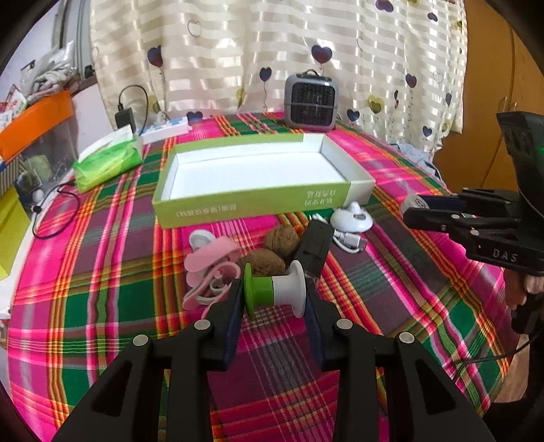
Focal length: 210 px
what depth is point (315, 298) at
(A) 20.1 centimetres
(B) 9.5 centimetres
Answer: (B)
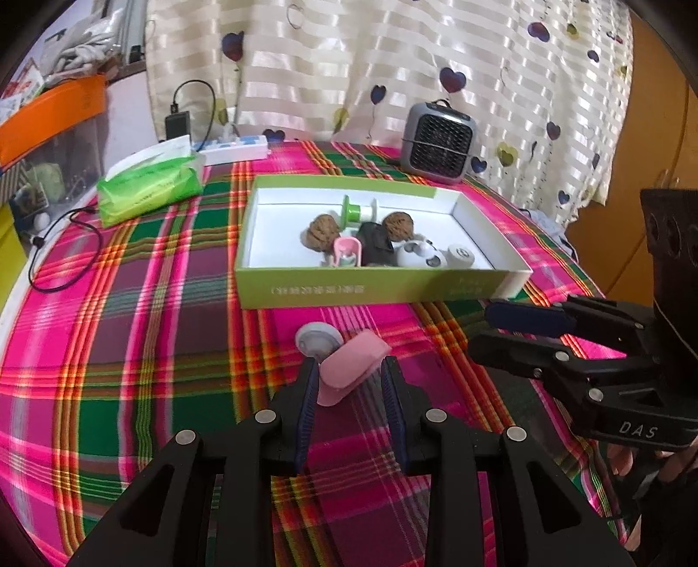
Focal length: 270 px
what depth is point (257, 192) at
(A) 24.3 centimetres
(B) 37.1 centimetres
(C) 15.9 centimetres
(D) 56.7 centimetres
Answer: (A)
